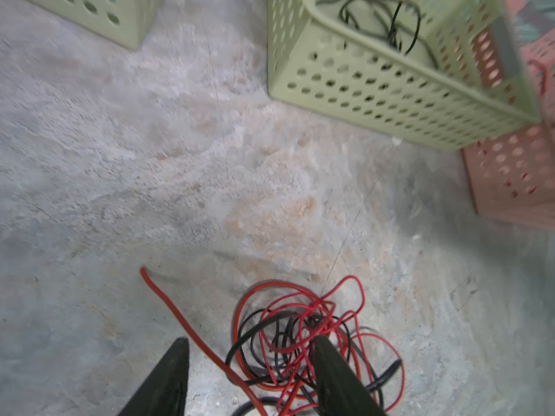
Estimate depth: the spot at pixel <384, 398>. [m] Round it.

0.20 metres

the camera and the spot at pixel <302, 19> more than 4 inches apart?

yes

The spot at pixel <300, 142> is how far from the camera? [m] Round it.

0.23 metres

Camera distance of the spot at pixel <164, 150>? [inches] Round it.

7 inches

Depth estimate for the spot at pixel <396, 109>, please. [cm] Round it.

25 centimetres

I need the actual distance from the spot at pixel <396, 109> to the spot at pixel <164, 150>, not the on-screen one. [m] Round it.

0.22 metres

